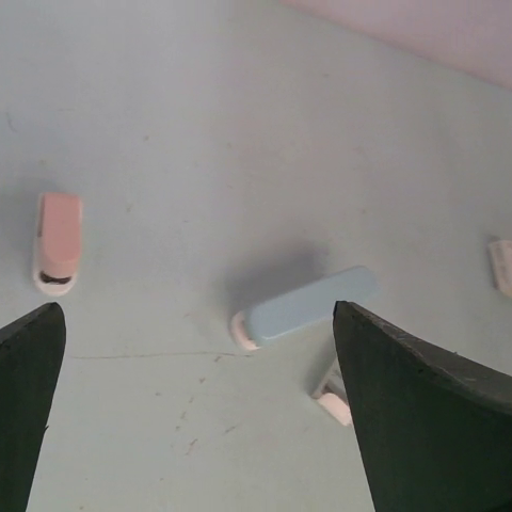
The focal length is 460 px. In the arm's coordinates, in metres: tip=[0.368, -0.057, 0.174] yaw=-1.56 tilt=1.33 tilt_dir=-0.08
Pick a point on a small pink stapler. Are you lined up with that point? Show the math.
Small pink stapler: at (59, 240)
Where the gripper would land if lowered vertically: (104, 388)
Offset right in the image ≈ -0.041 m
Offset up in the image ≈ 0.076 m
Image right, in the arm's axes = (cos(yaw), sin(yaw)) = (cos(-1.56), sin(-1.56)) = (0.011, -1.000)
Image up, in the arm's axes = (-sin(yaw), cos(yaw)) = (1.000, 0.011)
Move = offset right × image right + offset up × image up = -0.041 × (0.011, -1.000) + 0.076 × (1.000, 0.011) = (0.076, 0.042) m
Goal = tip + move = (0.368, -0.057) + (0.076, 0.042) = (0.444, -0.015) m
Length of the move = √(0.076² + 0.042²) = 0.087 m
Lined up (within 0.02 m)? 0.087 ≥ 0.02, so no
